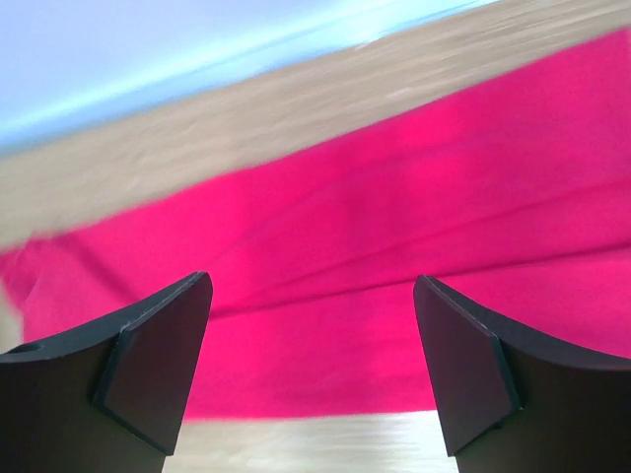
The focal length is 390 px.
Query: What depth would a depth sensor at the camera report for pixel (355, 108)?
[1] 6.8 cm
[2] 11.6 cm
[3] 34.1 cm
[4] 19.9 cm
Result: [3]
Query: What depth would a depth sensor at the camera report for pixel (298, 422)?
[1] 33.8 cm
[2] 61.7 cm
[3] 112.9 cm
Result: [1]
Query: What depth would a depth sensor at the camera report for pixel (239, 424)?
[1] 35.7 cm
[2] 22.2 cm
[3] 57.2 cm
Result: [1]
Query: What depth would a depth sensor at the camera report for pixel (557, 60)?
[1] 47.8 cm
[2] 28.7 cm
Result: [2]
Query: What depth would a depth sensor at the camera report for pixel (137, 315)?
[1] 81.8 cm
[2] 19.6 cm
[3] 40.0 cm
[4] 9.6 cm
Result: [4]
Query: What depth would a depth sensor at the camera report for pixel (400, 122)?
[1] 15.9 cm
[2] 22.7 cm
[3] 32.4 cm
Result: [3]
